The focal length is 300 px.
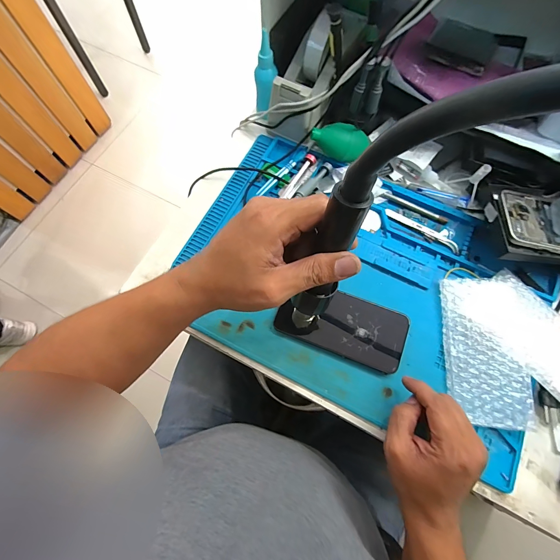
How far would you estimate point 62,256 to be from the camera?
134.3 cm

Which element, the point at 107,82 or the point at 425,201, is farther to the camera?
the point at 107,82

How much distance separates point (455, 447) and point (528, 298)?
0.755 feet

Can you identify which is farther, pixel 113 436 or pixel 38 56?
pixel 38 56

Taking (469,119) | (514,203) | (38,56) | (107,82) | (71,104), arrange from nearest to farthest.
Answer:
1. (469,119)
2. (514,203)
3. (38,56)
4. (71,104)
5. (107,82)

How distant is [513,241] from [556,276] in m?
0.12

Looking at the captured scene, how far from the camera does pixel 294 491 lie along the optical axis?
29.6 centimetres

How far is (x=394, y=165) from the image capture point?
46.3 centimetres

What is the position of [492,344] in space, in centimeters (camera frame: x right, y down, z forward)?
(25.7, 7.8, 36.3)

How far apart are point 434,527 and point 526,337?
9.29 inches

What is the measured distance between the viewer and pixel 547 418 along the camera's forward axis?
0.35 metres

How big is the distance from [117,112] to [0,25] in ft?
1.89

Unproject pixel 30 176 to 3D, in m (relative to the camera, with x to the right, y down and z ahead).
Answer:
(-1.011, -0.422, 1.217)

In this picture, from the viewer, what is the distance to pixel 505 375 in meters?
0.35

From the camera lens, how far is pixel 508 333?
36.3cm

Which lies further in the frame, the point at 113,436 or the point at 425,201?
the point at 113,436

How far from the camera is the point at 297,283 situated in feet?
0.73

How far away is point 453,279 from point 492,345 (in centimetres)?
9.1

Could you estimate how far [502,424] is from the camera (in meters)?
0.34

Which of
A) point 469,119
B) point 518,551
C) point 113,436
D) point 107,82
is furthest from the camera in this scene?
point 107,82

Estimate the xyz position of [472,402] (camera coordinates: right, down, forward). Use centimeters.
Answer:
(22.5, 14.3, 35.0)

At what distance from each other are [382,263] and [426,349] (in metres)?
0.12

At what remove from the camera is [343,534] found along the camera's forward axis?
282 millimetres
